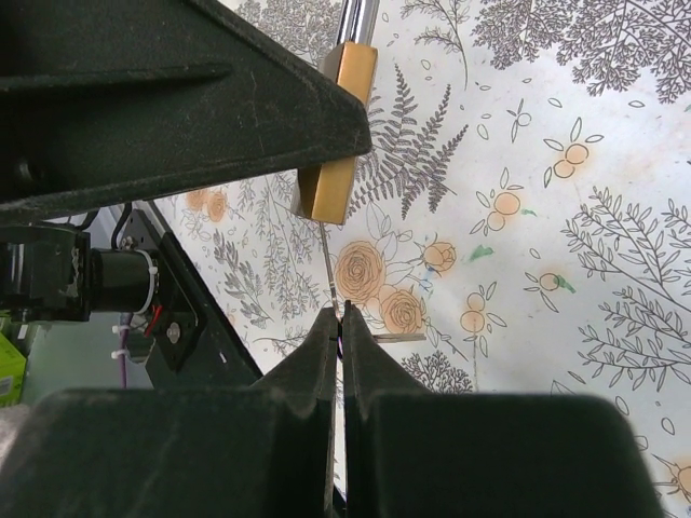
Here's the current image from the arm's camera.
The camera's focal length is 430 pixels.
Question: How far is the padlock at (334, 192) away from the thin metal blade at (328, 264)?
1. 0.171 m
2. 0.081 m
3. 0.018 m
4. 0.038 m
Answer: 1

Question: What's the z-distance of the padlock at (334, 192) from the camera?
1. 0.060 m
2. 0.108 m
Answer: 2

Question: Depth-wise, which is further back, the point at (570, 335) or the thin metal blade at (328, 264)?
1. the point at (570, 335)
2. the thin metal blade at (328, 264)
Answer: 2

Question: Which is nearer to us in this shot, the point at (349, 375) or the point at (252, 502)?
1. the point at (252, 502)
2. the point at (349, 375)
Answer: 1

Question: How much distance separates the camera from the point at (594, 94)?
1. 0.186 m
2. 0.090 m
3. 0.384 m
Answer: 1

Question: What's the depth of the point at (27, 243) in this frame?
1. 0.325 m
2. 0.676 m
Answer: 1

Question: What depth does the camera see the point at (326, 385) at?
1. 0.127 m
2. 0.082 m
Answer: 2

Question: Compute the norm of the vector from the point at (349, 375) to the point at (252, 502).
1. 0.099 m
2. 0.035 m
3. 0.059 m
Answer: 3

